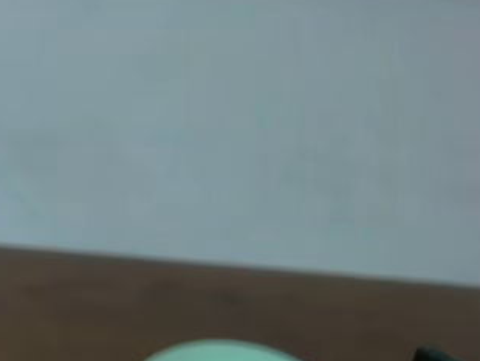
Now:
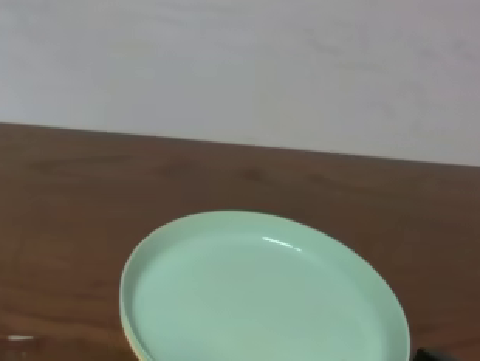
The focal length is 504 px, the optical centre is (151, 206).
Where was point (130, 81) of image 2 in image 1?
[122, 208]
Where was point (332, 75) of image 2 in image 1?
[307, 202]
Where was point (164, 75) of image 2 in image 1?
[153, 203]
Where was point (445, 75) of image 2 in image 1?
[410, 201]
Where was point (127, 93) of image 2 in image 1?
[119, 219]
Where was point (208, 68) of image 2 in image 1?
[193, 197]
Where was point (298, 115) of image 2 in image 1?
[278, 238]
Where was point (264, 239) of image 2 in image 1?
out of view
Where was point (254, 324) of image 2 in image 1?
out of view
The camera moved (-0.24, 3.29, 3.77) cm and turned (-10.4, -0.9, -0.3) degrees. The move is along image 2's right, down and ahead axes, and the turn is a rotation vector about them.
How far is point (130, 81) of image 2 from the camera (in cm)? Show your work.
In image 1: (122, 208)
Lens distortion: small
Corrected for the turn = (122, 208) rotated by (10.4, 0.9, 0.3) degrees = (130, 115)
Disparity in y = 115 - 81 = 34 px
Pixels from centre = 115 - 206 = -91 px
Depth = (focal length * move down - pixels from centre * move ahead) / disparity = (504 * 3.29 - (-91) * 3.77) / 34 = (1658.16 - (-343.07)) / 34 = 2001.23 / 34 = 58.9 cm
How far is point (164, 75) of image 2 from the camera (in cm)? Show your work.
In image 1: (153, 203)
Lens distortion: small
Corrected for the turn = (153, 203) rotated by (10.4, 0.9, 0.3) degrees = (161, 110)
Disparity in y = 110 - 75 = 35 px
Pixels from centre = 110 - 206 = -96 px
Depth = (focal length * move down - pixels from centre * move ahead) / disparity = (504 * 3.29 - (-96) * 3.77) / 35 = (1658.16 - (-361.92)) / 35 = 2020.08 / 35 = 57.7 cm
